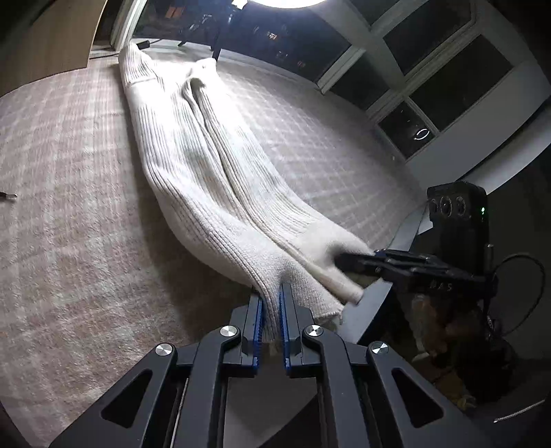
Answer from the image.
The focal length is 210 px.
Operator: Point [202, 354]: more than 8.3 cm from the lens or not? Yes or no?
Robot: no
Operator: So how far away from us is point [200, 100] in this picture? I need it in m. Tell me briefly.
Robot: Point [200, 100] has a depth from the camera of 0.203 m.
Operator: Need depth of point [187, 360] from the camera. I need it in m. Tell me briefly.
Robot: The range from the camera to point [187, 360] is 0.062 m.
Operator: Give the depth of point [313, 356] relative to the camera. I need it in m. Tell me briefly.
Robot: The camera sees point [313, 356] at a depth of 0.066 m.
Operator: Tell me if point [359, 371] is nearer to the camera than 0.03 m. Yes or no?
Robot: no
